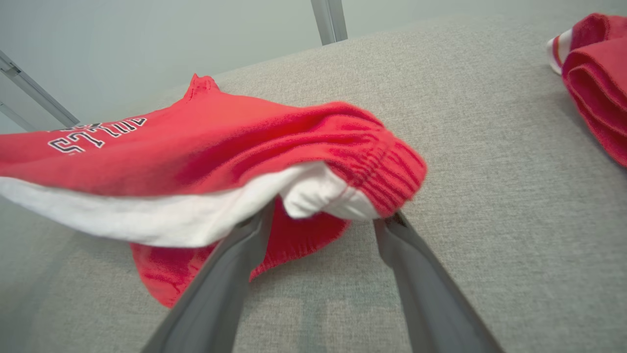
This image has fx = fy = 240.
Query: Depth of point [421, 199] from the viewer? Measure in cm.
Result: roughly 14.0 cm
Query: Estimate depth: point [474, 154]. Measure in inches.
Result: roughly 5.8 in
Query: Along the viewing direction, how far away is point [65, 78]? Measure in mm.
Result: roughly 723 mm
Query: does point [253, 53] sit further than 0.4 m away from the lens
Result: yes
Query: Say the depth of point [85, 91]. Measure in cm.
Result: roughly 75.9 cm
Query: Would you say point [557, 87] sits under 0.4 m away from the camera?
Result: yes
